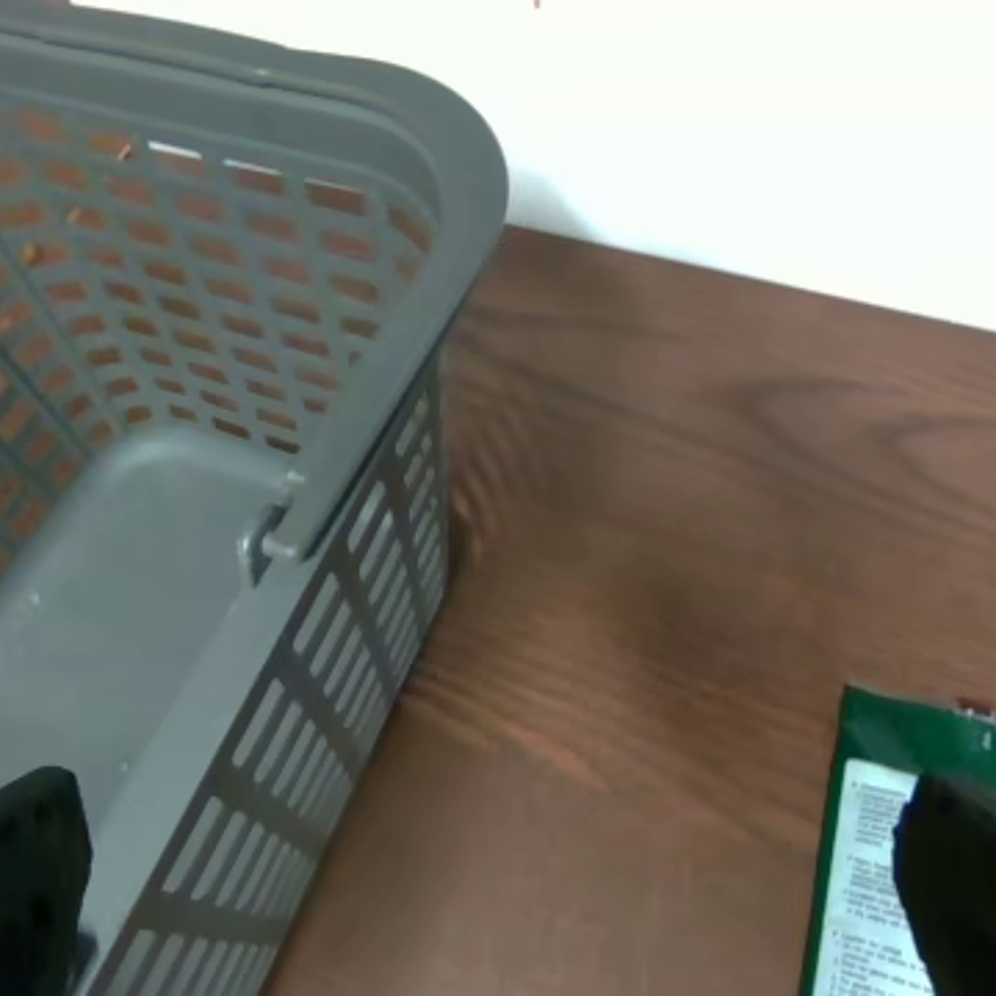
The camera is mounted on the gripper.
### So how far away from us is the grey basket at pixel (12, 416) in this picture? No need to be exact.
463 mm

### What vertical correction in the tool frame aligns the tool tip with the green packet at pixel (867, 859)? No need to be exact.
258 mm down

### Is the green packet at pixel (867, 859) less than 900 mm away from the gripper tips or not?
yes

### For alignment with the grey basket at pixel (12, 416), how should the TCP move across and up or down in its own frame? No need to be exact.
247 mm to the left; 93 mm down

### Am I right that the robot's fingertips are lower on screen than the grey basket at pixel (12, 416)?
yes

